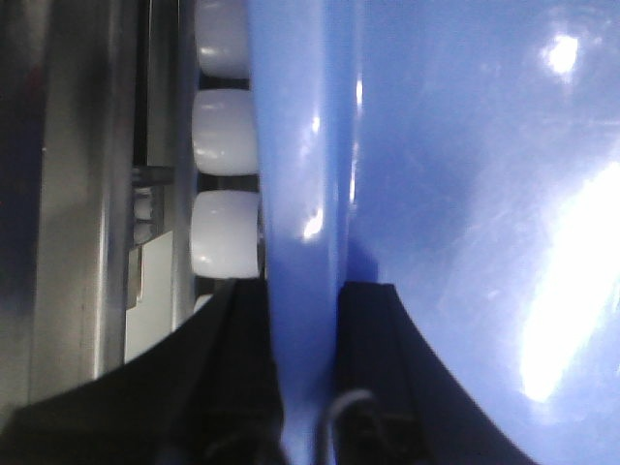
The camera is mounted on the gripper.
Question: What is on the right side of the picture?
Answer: A smooth, shiny blue surface with bright glare on it.

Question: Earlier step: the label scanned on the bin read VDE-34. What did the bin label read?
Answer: VDE-34

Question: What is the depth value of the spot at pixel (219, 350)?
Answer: Approximately 3.2 inches

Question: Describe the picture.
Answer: Dark gripper fingers are at the rim of a shiny blue object, next to a row of white rollers and metal rails.

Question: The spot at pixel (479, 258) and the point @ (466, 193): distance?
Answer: Approximately 0.7 inches

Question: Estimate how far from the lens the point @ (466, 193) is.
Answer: Approximately 5.0 inches

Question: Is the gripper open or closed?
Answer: It looks nearly closed, with the dark fingertips close together around a blue edge.

